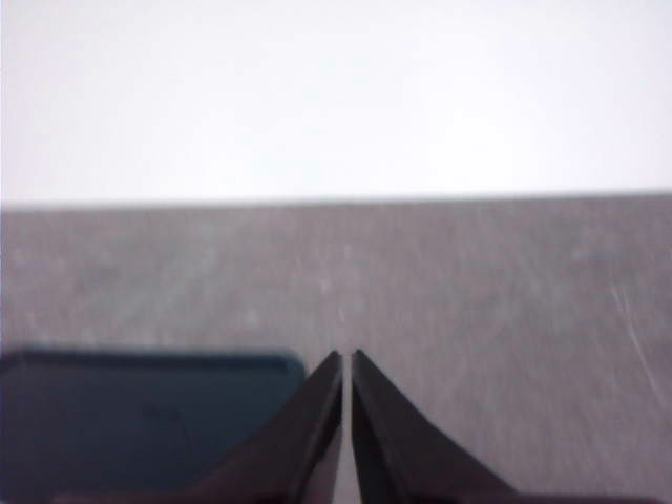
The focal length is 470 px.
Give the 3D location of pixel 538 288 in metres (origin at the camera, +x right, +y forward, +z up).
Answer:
(0.190, 0.470, -0.037)

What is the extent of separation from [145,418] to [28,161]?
1.975ft

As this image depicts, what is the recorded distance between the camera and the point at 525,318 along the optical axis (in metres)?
0.422

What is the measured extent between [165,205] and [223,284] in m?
0.325

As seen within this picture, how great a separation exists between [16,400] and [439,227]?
19.07 inches

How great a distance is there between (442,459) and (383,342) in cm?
33.1

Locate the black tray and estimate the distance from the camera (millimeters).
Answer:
(147, 420), 322 millimeters

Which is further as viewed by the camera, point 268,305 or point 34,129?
point 34,129

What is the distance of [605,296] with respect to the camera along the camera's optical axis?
449 mm

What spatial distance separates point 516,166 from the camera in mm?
687

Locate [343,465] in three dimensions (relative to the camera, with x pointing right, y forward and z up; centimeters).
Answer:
(-0.1, 28.9, -13.0)

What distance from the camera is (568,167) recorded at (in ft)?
2.236

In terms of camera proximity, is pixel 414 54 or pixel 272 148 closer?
pixel 414 54

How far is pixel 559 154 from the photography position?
2.213 ft

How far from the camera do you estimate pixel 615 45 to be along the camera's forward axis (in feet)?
1.981

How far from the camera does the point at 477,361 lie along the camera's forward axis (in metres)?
0.372

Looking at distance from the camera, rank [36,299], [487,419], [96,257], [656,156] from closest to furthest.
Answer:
[487,419] → [36,299] → [96,257] → [656,156]

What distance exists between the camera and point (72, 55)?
65.6 centimetres
